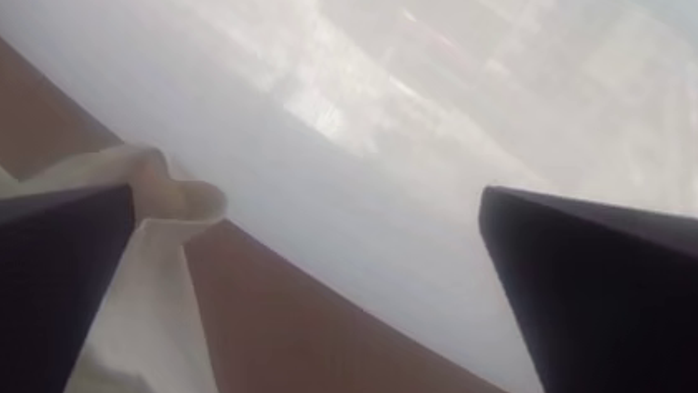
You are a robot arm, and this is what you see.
> how far away is the spot at (247,128) from the camera in this shot
Approx. 23.1 inches.
> Is the spot at (672,145) further away from the camera than the spot at (395,63)?
No.
> Find the depth of the spot at (178,302).
Approx. 10.7 inches.
> Estimate how far from the lens the spot at (596,10) is.
Approx. 14.3 inches.
> Measured from the camera, is the spot at (330,161) farther than the spot at (614,50)?
Yes.
> Please determine how far apart the spot at (330,161) and the spot at (247,128) are.
Approx. 3.8 inches.
